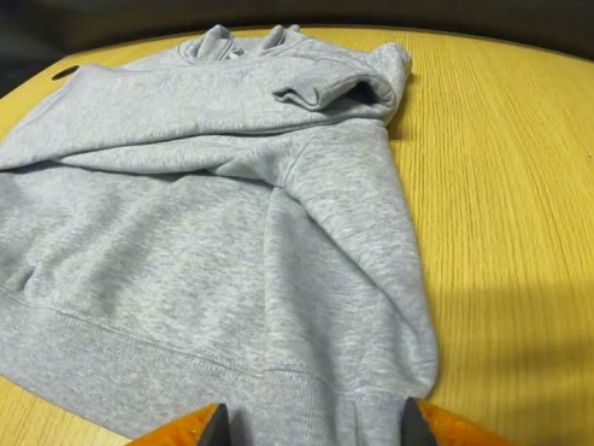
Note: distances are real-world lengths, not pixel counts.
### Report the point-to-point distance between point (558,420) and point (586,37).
Roughly 64.5 cm.

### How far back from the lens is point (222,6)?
52.8 cm from the camera.

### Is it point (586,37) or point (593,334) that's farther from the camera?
The more distant is point (586,37).

